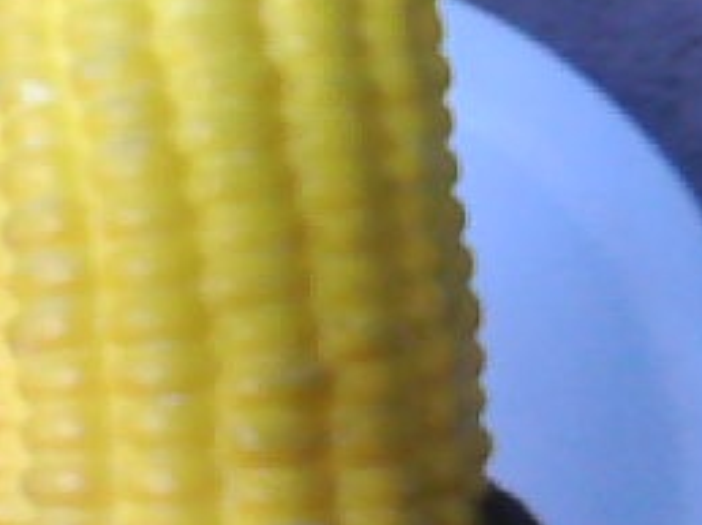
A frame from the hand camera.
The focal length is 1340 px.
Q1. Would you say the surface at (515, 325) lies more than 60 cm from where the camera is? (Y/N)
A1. N

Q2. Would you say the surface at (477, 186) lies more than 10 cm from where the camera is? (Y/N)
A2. Y

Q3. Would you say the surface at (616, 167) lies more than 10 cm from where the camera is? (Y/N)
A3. Y

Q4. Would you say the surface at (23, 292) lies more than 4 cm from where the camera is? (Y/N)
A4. Y

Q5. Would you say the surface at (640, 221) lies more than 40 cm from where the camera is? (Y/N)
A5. N

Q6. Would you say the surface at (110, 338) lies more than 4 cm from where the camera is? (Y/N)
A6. Y

